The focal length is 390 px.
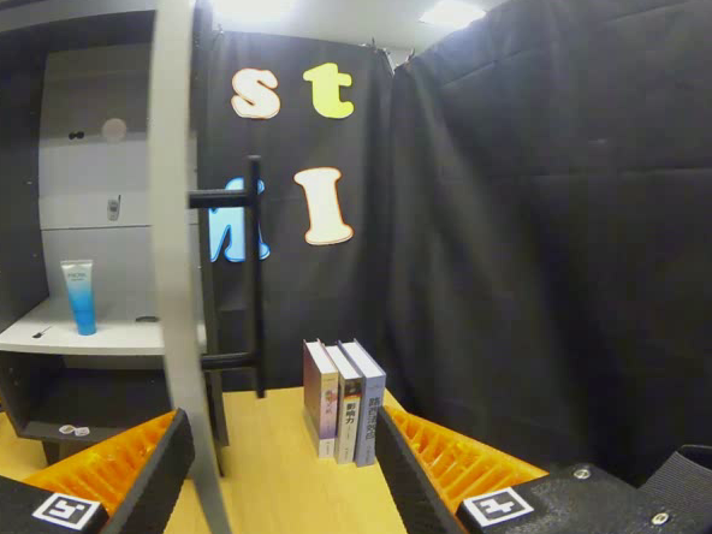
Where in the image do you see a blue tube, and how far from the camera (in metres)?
(79, 295), 0.492 metres

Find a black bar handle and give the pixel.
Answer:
[255,276]

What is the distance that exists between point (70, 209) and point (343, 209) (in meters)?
0.879

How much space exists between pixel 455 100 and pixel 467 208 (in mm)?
394

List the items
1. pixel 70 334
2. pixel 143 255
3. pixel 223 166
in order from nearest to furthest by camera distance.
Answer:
pixel 70 334 → pixel 143 255 → pixel 223 166

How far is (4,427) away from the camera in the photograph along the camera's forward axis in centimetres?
55.7

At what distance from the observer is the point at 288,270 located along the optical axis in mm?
1256

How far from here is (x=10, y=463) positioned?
0.452 meters

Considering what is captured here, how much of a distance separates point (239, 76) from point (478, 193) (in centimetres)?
91.9

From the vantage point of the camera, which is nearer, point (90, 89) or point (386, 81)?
point (90, 89)

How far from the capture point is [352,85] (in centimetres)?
136.8

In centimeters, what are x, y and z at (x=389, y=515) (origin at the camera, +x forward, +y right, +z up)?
(53.3, 7.6, -47.2)

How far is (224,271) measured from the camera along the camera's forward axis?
1.182 metres

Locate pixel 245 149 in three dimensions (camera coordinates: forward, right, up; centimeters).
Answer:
(120.5, -35.2, 44.3)

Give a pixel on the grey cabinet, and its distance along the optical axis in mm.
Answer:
(4,197), 455 mm

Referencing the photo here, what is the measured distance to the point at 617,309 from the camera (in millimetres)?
693

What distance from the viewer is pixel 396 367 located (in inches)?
52.91

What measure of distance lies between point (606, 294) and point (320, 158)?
101.2cm

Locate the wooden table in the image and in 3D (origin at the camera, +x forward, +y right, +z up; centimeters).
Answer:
(292, 522), at (49.9, -7.7, -47.1)

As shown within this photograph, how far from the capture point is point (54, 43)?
459 millimetres

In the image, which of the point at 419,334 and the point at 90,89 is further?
the point at 419,334
